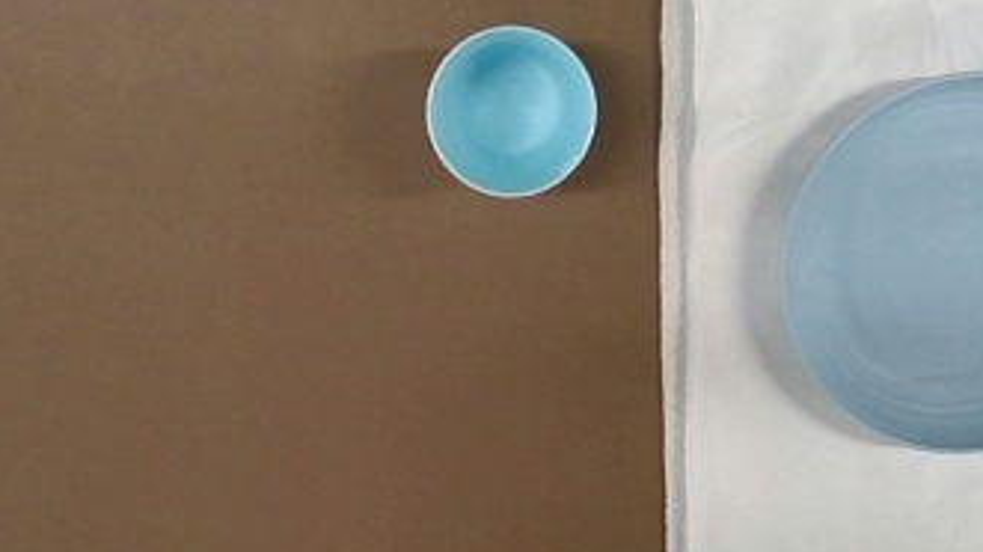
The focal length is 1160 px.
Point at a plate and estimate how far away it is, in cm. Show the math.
Position in the image: (975, 230)
Endpoints: (974, 75), (974, 449)
Size in the image = 449 − 75 = 374 px
Physical size ≈ 19.4 cm
Depth = focal length × physical size ÷ size in the image = 1160 × 19.4 ÷ 374 = 60.2 cm
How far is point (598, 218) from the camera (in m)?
0.606
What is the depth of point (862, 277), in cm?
60.0
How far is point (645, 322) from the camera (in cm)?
61.4
